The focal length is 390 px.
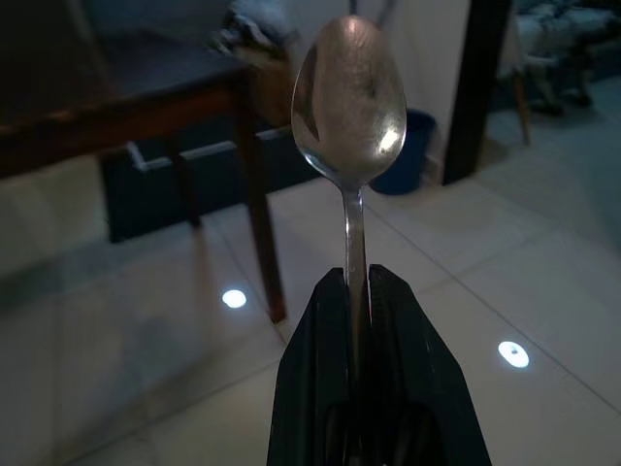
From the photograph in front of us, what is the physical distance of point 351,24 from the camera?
128 mm

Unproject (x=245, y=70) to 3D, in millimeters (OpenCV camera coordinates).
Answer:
(-115, -272, 674)

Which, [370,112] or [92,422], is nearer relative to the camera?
[370,112]

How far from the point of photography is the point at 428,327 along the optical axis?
0.271 feet

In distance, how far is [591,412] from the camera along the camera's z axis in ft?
2.733

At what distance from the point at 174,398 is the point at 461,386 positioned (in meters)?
0.987

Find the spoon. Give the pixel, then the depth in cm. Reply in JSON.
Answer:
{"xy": [349, 97], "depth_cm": 12.5}

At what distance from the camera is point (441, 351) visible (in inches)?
3.00

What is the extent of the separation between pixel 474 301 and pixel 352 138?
1065 millimetres

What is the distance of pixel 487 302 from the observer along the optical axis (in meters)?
1.064

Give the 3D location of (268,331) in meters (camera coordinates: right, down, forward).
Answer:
(-0.117, 0.278, 1.054)

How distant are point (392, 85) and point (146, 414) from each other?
98.9 centimetres

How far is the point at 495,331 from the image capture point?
99.0 cm

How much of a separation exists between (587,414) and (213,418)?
807 millimetres

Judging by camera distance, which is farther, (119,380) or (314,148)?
(119,380)

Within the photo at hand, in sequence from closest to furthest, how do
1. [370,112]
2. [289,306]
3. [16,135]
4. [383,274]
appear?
[383,274]
[370,112]
[16,135]
[289,306]

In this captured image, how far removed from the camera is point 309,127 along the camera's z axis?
0.130 meters

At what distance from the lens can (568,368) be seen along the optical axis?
0.905 m
